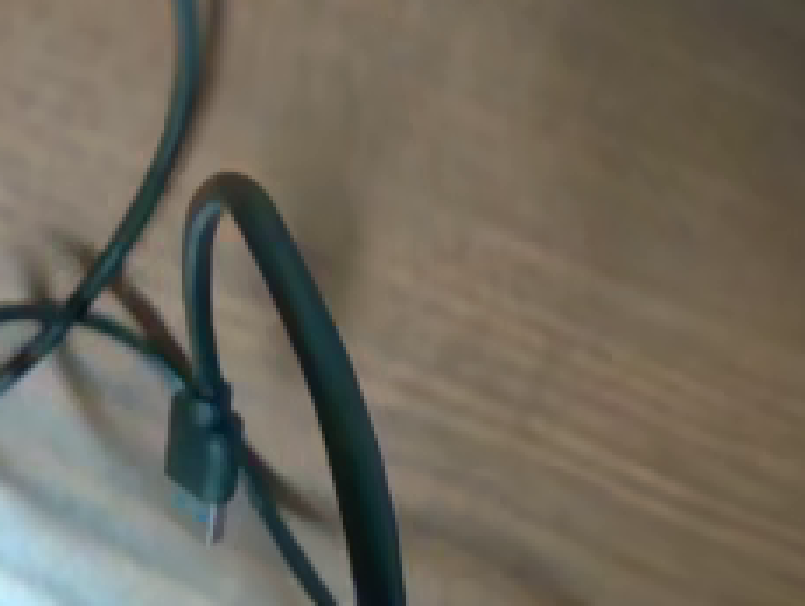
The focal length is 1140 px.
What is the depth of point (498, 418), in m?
0.279
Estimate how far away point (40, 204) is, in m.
0.258
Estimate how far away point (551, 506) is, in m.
0.284
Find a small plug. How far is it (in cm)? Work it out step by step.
Pixel: (204, 425)
Edges: (203, 394), (203, 530)
Span in pixels = 530 - 394 = 136 px
Physical span: about 3.3 cm
Distance = focal length * physical span / span in pixels = 1140 * 3.3 / 136 = 27.7 cm
